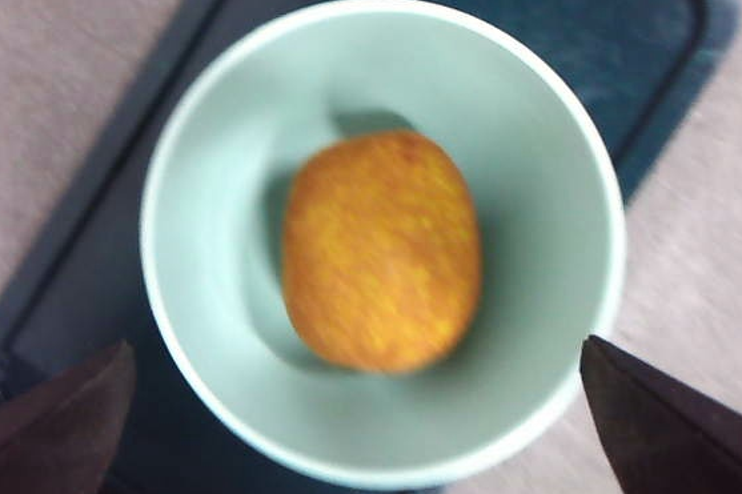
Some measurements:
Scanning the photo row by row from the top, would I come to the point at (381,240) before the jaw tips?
Yes
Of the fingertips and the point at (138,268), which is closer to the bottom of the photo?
The fingertips
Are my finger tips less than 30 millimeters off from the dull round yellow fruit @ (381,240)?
No
